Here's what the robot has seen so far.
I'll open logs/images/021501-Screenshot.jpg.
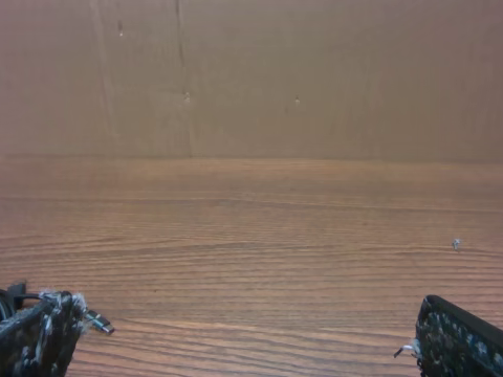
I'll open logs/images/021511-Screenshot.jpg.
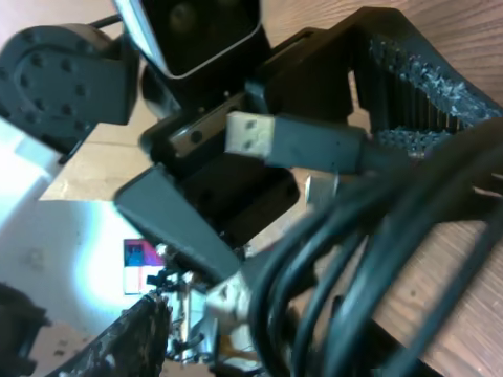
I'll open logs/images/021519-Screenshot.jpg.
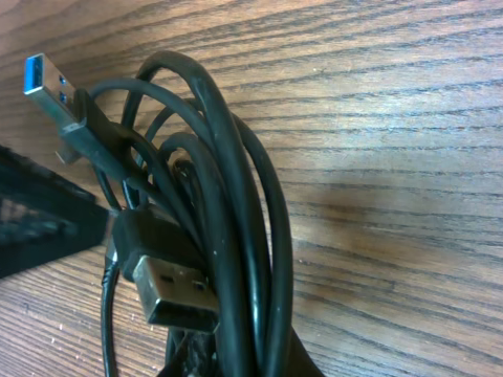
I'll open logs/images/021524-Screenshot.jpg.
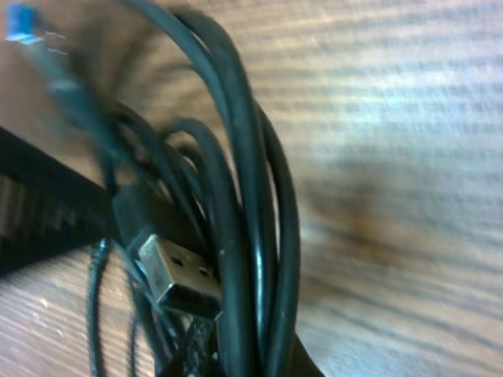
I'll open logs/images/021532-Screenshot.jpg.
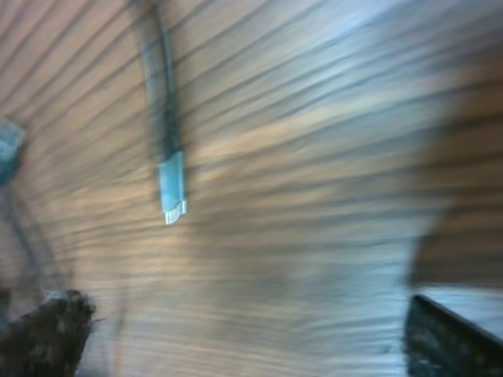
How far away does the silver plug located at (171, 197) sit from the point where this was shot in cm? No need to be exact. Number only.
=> 14
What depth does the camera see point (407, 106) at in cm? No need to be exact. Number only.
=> 9
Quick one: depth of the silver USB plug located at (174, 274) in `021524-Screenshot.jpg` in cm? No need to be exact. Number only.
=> 8
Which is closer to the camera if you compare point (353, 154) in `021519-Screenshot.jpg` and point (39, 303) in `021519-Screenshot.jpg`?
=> point (353, 154) in `021519-Screenshot.jpg`
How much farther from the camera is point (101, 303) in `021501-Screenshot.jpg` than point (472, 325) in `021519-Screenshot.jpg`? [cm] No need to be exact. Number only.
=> 21
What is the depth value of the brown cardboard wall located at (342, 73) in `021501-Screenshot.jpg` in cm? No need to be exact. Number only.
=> 55
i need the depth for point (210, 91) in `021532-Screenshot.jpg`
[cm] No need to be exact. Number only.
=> 11
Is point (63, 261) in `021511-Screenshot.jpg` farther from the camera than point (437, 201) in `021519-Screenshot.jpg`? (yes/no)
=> Yes.
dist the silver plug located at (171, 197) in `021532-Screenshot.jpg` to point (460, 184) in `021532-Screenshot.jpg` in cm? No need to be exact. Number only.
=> 10
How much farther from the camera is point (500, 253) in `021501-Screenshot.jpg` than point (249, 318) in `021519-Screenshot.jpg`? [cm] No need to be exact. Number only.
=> 31
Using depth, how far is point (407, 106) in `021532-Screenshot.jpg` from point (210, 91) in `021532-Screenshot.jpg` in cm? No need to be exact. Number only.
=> 6
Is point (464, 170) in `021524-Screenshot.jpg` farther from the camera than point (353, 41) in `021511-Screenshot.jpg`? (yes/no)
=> No.
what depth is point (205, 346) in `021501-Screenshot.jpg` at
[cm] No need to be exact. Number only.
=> 29
